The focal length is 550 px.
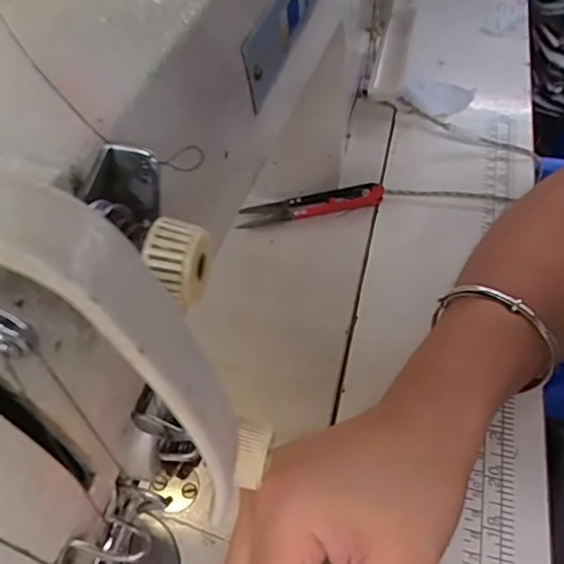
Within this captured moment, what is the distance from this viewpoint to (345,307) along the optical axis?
13.78 inches

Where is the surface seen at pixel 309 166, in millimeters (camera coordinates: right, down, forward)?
(20, -81, 386)

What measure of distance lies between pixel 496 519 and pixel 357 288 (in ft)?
0.511

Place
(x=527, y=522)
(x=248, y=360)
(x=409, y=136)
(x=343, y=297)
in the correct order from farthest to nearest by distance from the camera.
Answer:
(x=409, y=136)
(x=343, y=297)
(x=248, y=360)
(x=527, y=522)

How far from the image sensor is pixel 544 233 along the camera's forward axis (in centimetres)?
28.6

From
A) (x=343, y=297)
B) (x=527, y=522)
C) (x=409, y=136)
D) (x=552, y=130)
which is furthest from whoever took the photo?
(x=552, y=130)

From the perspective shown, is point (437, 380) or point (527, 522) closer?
point (437, 380)

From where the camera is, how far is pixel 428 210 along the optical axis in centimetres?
40.6

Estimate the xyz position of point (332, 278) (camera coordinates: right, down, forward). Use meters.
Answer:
(0.033, -0.002, 0.364)

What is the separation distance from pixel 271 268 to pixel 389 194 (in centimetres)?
11.0

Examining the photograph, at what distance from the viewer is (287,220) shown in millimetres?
386

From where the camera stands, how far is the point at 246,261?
0.364 metres

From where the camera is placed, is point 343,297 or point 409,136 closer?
point 343,297

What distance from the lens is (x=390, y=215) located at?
0.406 metres

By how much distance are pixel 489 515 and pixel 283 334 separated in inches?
5.76

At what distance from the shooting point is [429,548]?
19.3cm

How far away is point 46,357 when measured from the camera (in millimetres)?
102

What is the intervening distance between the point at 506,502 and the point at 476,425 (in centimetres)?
8.1

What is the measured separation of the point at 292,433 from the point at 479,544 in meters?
0.105

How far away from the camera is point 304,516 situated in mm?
190

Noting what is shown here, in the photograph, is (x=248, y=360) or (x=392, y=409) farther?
(x=248, y=360)

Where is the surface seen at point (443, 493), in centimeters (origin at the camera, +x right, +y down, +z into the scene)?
(5.9, 7.8, 20.2)

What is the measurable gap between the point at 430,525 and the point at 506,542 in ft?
0.315
